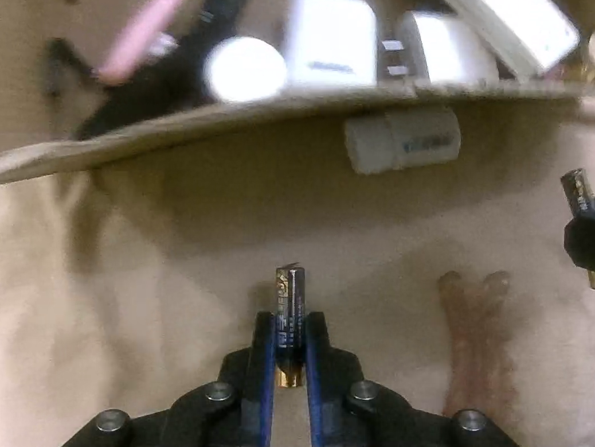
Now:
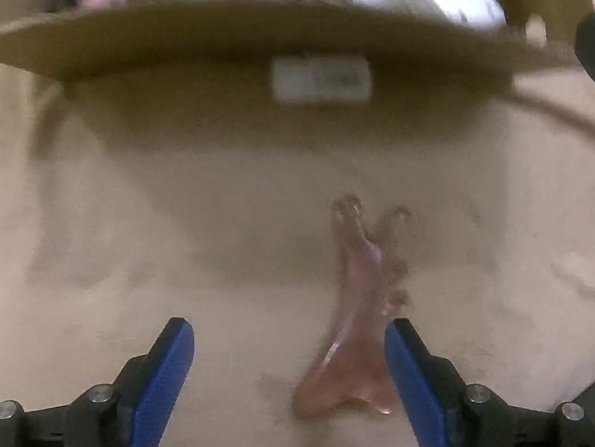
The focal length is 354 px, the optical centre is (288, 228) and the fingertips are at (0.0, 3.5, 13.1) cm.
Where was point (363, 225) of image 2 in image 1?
[466, 301]
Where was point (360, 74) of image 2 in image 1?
[450, 134]
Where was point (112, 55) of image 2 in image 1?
[149, 147]
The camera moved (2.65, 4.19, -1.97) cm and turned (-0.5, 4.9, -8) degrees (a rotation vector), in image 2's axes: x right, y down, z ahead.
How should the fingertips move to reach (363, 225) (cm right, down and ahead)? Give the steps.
Match in image 1: (466, 301)
Lens distortion: too large to triangulate
Depth by eye ≈ 16.8 cm
Right of the camera = (x - centre x) × depth / focal length = (363 - 288) × 16.8 / 354 = 3.6 cm
Down from the camera = (y - centre y) × depth / focal length = (225 - 228) × 16.8 / 354 = -0.1 cm
Offset = (right, down, depth) - fingertips = (3.6, -0.1, 16.8) - (0.0, 3.5, 13.1) = (3.6, -3.6, 3.7) cm
If I closed now, would that point be between the fingertips? no
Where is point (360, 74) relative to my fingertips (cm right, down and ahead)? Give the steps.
Match in image 1: (450, 134)
Lens distortion: too large to triangulate
Depth by eye ≈ 16.6 cm
Right of the camera ≈ 3.7 cm
Down from the camera ≈ -7.8 cm
Offset = (right, down, depth) - fingertips = (3.7, -7.8, 16.6) - (0.0, 3.5, 13.1) = (3.7, -11.3, 3.5) cm
If I closed now, would that point be between the fingertips? no
